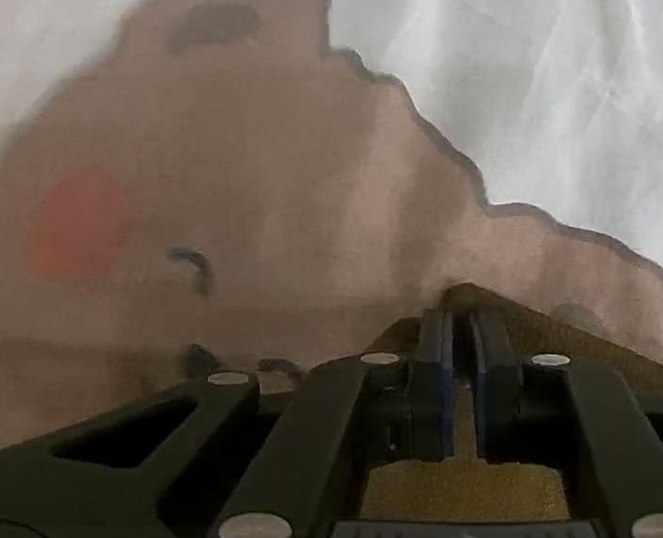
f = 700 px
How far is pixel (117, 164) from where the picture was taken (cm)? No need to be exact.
21
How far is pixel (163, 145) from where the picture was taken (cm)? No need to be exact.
21
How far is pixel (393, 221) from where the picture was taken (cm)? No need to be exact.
19
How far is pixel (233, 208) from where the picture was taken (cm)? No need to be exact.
19
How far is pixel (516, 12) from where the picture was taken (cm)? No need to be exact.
20
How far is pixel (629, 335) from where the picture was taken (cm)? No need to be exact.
17
